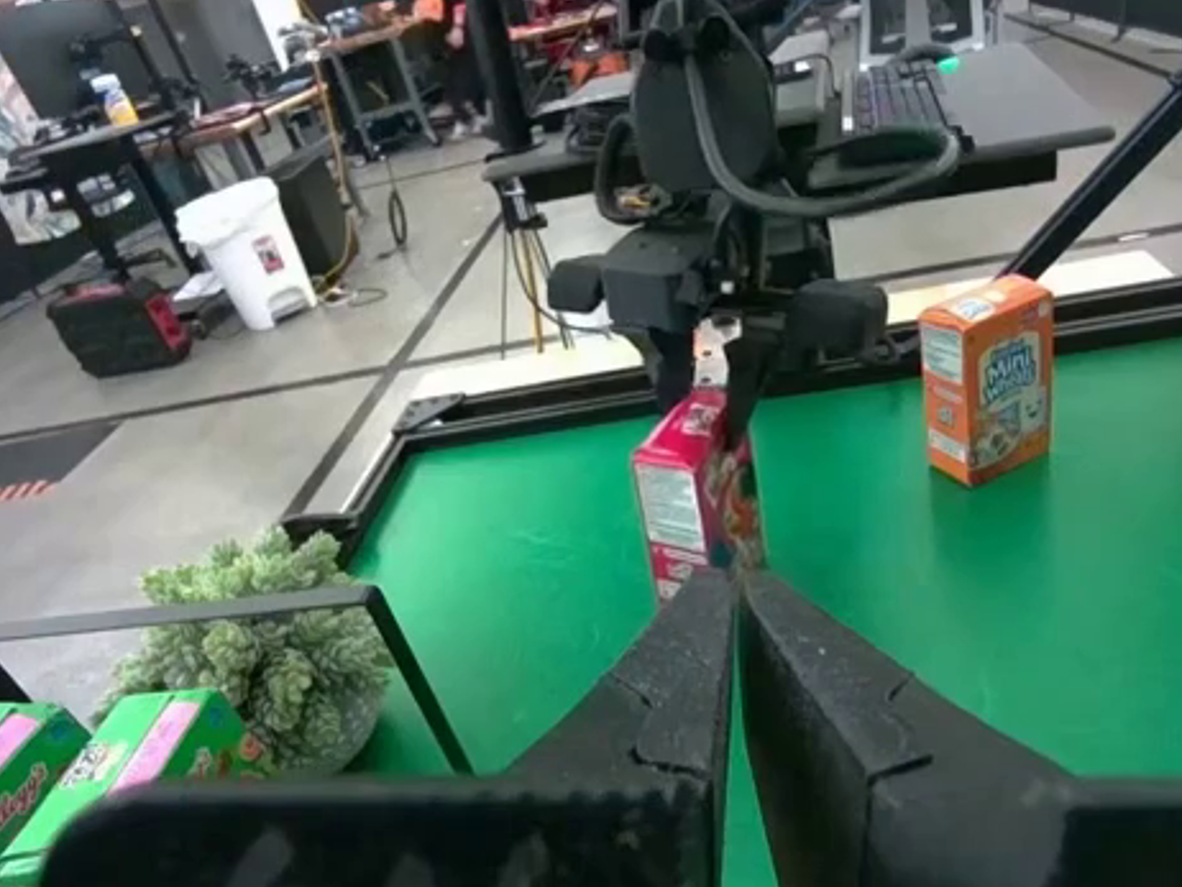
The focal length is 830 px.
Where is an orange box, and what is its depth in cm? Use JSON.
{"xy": [988, 328], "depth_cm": 51.4}
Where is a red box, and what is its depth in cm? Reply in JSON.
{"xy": [692, 476], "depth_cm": 44.9}
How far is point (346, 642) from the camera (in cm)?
42.8
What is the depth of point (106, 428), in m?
3.381
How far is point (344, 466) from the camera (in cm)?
267.9
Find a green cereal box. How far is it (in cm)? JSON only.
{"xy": [170, 734], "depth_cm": 29.2}
